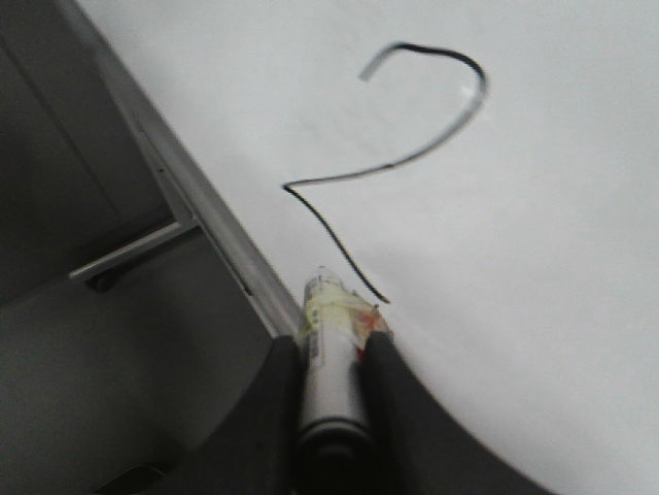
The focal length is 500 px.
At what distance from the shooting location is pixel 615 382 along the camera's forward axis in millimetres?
169

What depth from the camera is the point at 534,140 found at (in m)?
0.186

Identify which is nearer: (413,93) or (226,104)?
(413,93)

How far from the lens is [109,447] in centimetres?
108.2

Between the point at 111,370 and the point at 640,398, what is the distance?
1.218 m

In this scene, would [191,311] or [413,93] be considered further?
[191,311]

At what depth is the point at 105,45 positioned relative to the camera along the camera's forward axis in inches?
15.49

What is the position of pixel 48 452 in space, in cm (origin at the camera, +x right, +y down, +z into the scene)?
(-60.6, 45.7, 108.1)

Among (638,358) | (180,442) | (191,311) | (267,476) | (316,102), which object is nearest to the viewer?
(267,476)

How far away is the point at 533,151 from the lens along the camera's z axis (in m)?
0.186

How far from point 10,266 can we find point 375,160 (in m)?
1.231

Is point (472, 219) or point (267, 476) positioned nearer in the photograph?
point (267, 476)

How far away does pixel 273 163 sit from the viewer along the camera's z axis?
27.4cm

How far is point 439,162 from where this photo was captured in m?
0.210

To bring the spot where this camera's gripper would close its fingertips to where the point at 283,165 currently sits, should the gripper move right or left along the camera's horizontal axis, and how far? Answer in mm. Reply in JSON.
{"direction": "left", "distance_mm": 27}

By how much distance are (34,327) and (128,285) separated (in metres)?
0.235

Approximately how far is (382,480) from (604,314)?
123mm

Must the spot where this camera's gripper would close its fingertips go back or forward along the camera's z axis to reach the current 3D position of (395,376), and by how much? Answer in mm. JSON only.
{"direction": "back", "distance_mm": 25}

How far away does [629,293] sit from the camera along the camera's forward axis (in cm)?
16.7

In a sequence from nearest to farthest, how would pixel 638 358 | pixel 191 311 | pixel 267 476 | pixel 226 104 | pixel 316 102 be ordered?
pixel 267 476 < pixel 638 358 < pixel 316 102 < pixel 226 104 < pixel 191 311

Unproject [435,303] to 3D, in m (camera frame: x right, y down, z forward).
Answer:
(0.043, 0.028, 0.212)

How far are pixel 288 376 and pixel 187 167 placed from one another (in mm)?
257

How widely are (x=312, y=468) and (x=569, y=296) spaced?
0.132 meters

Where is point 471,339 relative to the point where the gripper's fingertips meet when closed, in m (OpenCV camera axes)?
(0.054, 0.009, 0.084)

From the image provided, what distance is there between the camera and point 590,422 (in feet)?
0.571

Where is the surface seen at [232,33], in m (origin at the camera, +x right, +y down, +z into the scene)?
(-0.058, -0.117, 0.292)

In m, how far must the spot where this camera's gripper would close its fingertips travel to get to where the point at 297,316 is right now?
0.147
